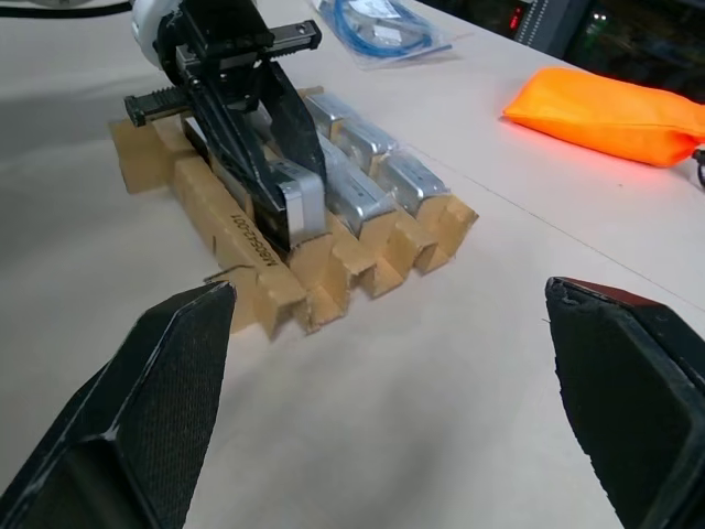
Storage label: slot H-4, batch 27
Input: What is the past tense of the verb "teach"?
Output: The past tense of "teach" is "taught".
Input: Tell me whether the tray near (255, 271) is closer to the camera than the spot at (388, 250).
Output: Yes
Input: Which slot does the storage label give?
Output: The label gives slot H-4.
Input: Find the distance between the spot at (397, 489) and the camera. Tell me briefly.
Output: Maybe 192 mm.
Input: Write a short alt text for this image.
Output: Robot gripper handling metal parts in cardboard
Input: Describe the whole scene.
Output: On a white tabletop, a black robotic gripper is at a folded cardboard holder containing silver metal parts. A bright orange pouch and a clear plastic bag with a coiled blue cable lie further back. Two dark gripper fingers frame the bottom of the view, and some dark equipment is visible at the top right.
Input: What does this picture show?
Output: A black robotic gripper is reaching into a folded cardboard holder of silver metal parts on a white table, with two dark gripper fingers in the foreground.
